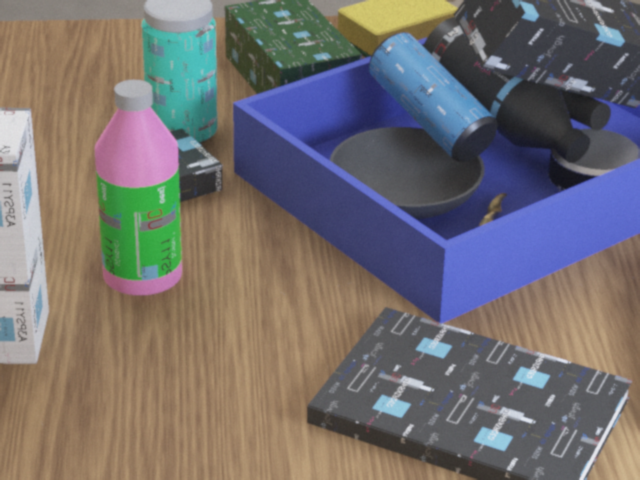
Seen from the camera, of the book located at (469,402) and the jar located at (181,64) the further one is the jar.
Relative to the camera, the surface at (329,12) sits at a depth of 3.76 m.
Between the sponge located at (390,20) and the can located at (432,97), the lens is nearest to the can.
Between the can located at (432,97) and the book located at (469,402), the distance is 0.35 m.
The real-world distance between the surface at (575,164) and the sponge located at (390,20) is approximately 0.34 m.
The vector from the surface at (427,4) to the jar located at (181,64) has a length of 0.37 m.
